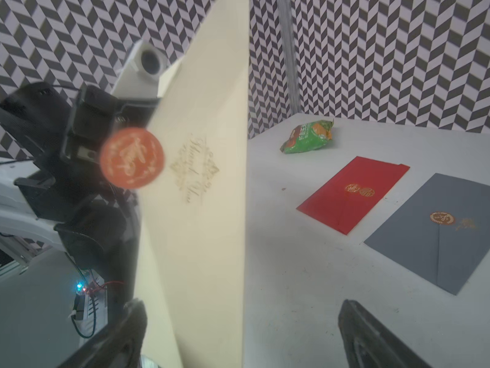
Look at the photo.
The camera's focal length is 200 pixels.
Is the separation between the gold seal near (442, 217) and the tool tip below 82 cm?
yep
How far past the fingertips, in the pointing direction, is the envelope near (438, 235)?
about 17.4 cm
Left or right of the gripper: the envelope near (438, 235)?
right
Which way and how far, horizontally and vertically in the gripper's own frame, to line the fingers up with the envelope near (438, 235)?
right 29.3 cm, down 9.3 cm
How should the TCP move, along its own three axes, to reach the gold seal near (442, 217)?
right 31.7 cm, down 8.2 cm, forward 20.0 cm
